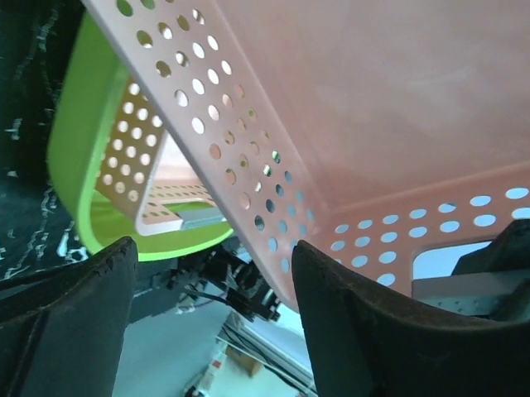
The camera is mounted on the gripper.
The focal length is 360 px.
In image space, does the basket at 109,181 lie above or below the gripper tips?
In the 2D image, the basket at 109,181 is above the gripper tips.
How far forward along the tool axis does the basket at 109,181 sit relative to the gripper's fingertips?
Estimated 11.4 centimetres.
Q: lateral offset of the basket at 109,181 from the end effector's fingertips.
Just about 8.5 centimetres left.
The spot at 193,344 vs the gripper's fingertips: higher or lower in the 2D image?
In the 2D image, the spot at 193,344 appears lower than the gripper's fingertips.
